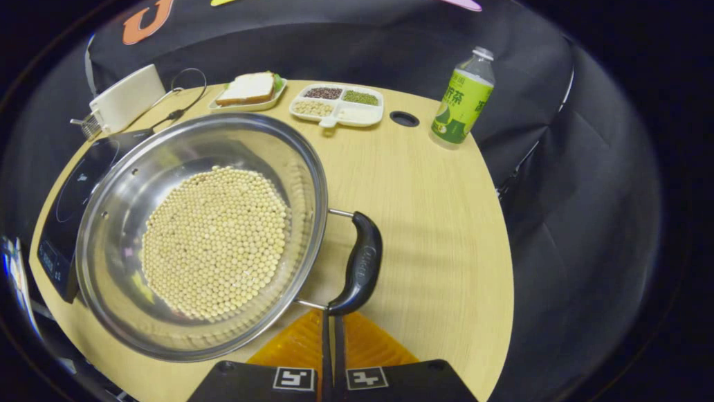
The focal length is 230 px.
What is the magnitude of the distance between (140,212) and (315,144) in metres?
0.270

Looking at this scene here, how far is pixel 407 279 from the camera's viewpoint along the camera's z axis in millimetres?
203

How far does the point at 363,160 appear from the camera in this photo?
0.990 feet

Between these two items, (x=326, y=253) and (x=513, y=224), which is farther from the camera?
(x=513, y=224)

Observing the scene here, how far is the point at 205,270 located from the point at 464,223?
0.979 ft

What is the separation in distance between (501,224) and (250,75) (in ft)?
1.926

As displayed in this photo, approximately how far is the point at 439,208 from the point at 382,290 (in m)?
0.135

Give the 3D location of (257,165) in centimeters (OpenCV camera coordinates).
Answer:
(-11.3, -5.0, 23.7)

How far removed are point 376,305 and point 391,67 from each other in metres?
0.645

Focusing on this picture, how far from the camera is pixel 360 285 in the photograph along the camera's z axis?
0.384 feet

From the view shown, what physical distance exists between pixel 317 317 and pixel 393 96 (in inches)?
19.87

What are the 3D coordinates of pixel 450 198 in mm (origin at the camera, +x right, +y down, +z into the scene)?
(123, -5, 276)

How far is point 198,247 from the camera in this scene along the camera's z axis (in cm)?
18.3

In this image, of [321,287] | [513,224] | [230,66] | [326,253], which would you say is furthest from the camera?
[513,224]

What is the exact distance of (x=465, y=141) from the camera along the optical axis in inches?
14.77

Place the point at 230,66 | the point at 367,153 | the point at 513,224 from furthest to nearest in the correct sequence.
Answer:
1. the point at 513,224
2. the point at 230,66
3. the point at 367,153

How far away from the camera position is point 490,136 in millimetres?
630

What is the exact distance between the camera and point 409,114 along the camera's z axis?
406mm

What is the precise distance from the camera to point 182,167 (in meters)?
0.221

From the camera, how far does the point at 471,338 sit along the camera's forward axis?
0.541 ft

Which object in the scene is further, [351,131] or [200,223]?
[351,131]

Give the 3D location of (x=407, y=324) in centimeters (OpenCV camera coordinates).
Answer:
(5.1, 12.6, 17.3)

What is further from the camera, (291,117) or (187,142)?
(291,117)
